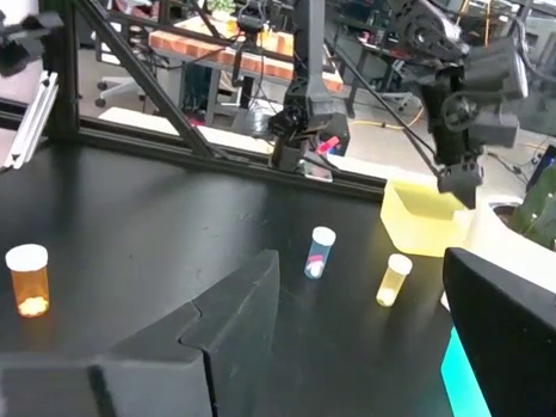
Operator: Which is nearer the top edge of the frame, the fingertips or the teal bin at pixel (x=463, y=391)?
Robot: The fingertips are nearer the top of the frame than the teal bin at pixel (x=463, y=391).
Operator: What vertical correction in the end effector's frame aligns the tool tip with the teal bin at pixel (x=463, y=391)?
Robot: It's 22.3 centimeters down.
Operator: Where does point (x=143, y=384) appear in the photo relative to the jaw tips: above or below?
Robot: In the photo, point (x=143, y=384) is below the jaw tips.
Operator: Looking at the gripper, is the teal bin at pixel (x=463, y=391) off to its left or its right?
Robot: Should be right.
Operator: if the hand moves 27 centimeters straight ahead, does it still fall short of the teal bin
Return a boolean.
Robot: false
